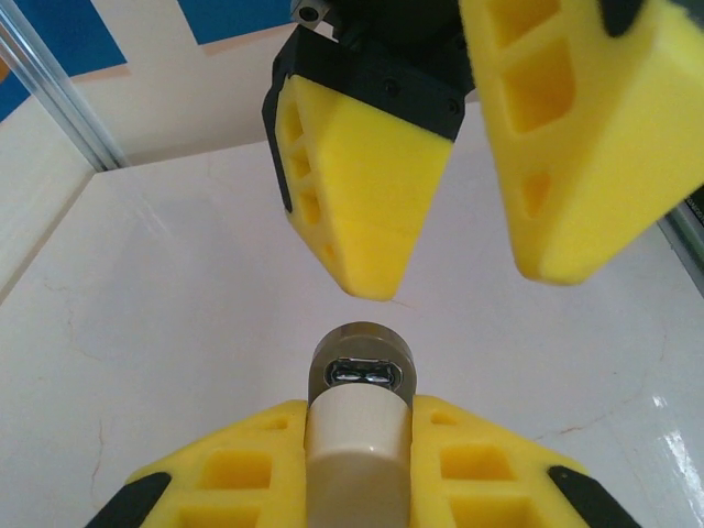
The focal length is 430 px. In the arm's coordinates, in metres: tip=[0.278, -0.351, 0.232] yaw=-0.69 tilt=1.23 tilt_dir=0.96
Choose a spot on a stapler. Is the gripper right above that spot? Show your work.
Stapler: at (358, 451)
Spot straight below the gripper: (359, 424)
Gap right in the picture ≈ 0.004 m
Gap up in the picture ≈ -0.012 m
Picture right, in the arm's axes = (cos(yaw), sin(yaw)) = (cos(-0.69), sin(-0.69)) = (0.771, -0.637)
Picture up, in the arm's axes = (-sin(yaw), cos(yaw)) = (0.637, 0.771)
Move = gap right × picture right + gap up × picture up = 0.004 × (0.771, -0.637) + (-0.012) × (0.637, 0.771) = (-0.005, -0.012) m
New position = tip + move = (0.278, -0.351) + (-0.005, -0.012) = (0.273, -0.363) m
Length of the move = √((-0.005)² + (-0.012)²) = 0.013 m
Lined up (within 0.02 m)? 0.013 < 0.02, so yes
